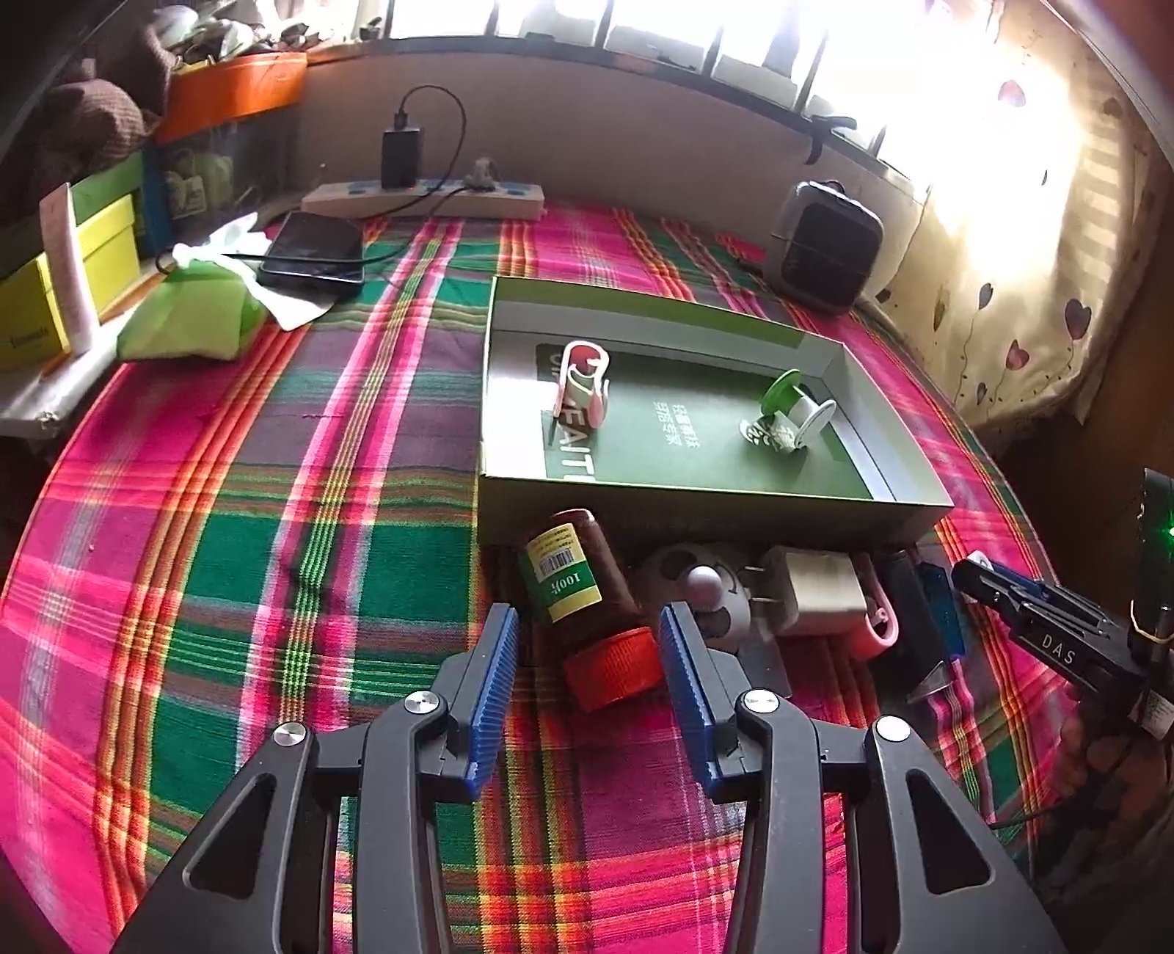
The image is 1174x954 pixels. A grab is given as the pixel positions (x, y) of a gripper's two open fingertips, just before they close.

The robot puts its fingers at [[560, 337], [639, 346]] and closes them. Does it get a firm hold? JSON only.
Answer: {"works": false, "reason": "misses"}

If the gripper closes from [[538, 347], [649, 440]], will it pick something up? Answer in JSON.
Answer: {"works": true}

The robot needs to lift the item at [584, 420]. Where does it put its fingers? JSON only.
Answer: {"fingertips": [[533, 385], [621, 399]]}

